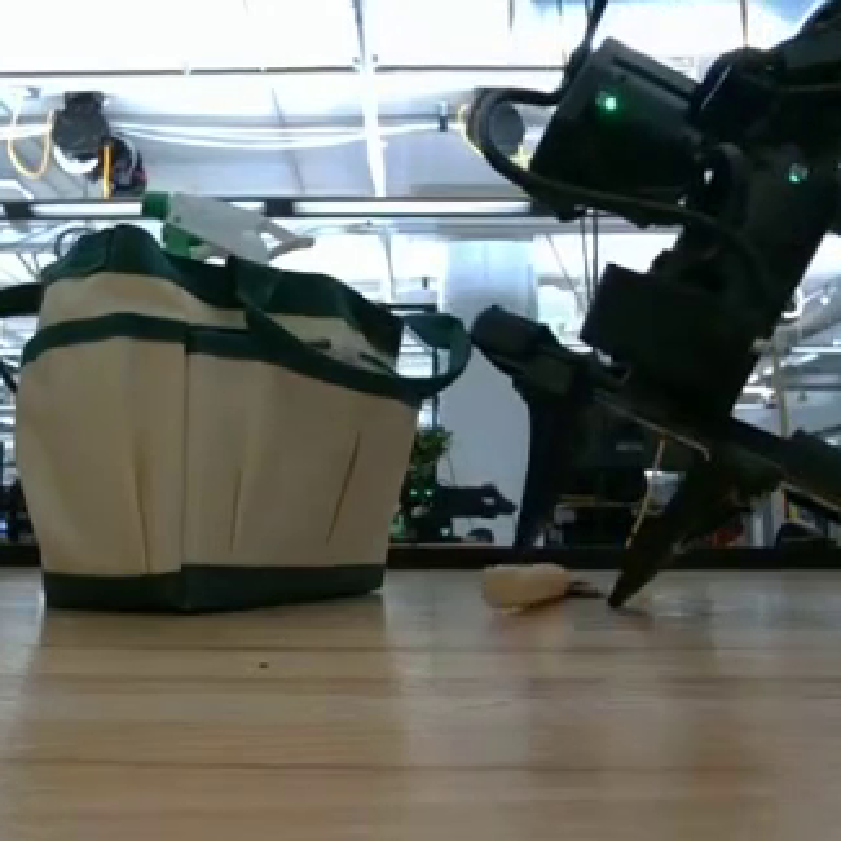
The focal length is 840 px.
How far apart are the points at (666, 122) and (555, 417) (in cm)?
13.3
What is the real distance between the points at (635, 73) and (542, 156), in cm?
5.9
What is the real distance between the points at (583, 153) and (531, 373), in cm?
9.7
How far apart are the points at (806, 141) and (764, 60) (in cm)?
4.5
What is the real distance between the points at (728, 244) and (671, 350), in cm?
8.3
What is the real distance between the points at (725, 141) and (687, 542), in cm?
17.5
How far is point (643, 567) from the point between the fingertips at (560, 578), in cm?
3.8
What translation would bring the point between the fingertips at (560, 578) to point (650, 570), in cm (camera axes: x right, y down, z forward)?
3.6, -0.6, -1.5
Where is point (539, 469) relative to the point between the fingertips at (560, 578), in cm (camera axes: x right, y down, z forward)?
-0.8, -4.8, 0.5
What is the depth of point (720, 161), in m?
0.375
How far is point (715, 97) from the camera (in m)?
0.364
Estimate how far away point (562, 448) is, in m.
0.387
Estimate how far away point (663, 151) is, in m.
0.356
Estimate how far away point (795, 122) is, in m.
0.368
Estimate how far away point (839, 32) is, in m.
0.343
